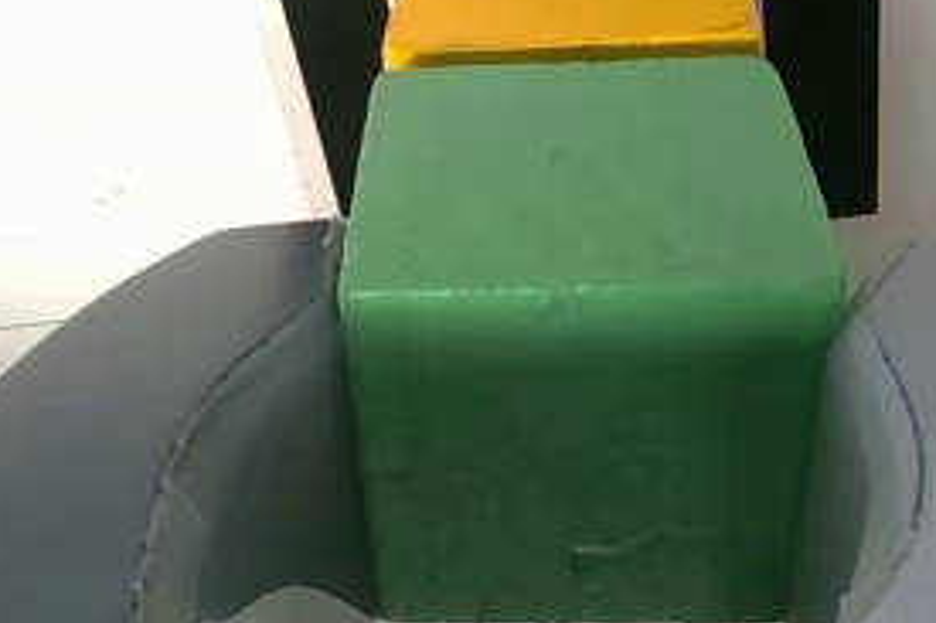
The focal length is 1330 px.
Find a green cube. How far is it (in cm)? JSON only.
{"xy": [593, 287], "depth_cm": 9.8}
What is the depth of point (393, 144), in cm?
11.7
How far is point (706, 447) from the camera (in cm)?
10.2
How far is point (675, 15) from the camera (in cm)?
14.0
